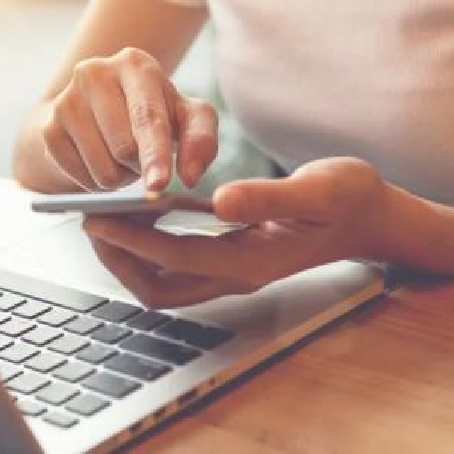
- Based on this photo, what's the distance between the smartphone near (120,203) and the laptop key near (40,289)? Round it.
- The distance is about 0.2 m.
